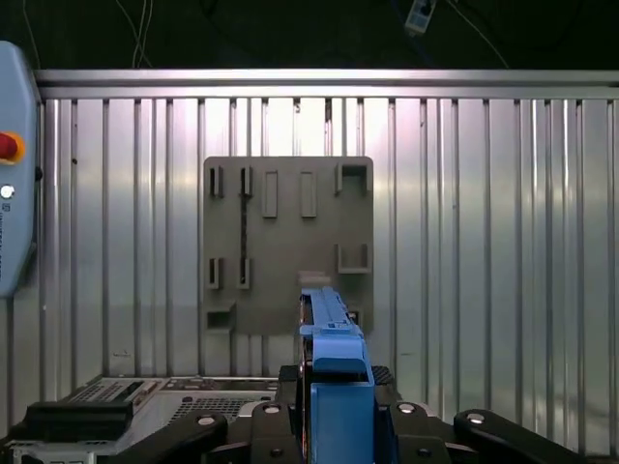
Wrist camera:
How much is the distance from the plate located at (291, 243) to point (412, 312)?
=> roughly 175 millimeters
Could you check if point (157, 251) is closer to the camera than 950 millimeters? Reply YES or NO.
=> YES
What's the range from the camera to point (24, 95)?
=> roughly 437 millimeters
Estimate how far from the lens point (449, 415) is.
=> roughly 479 millimeters
